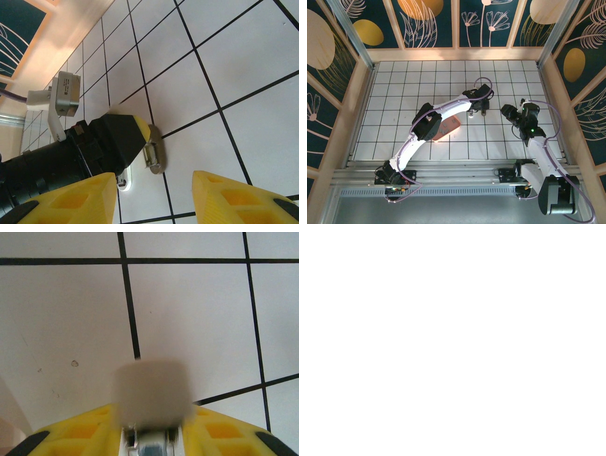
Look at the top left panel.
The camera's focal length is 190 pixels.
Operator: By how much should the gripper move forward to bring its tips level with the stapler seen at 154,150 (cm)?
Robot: Roughly 13.9 centimetres ahead of the tips.
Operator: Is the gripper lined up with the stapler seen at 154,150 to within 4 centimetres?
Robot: No
